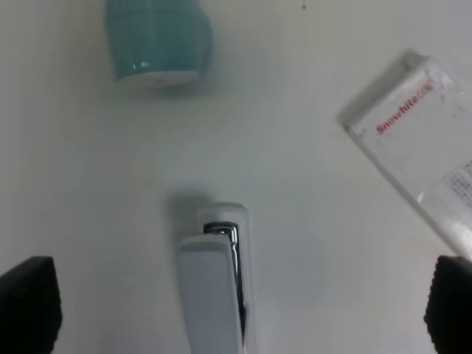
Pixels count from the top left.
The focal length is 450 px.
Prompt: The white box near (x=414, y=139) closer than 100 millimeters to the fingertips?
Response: no

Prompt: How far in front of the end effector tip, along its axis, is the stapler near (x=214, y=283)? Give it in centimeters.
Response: 16.3 centimeters

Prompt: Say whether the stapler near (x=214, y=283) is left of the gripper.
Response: yes

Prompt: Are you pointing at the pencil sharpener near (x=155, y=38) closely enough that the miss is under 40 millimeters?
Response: no

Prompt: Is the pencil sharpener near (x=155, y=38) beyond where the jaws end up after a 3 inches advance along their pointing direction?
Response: yes

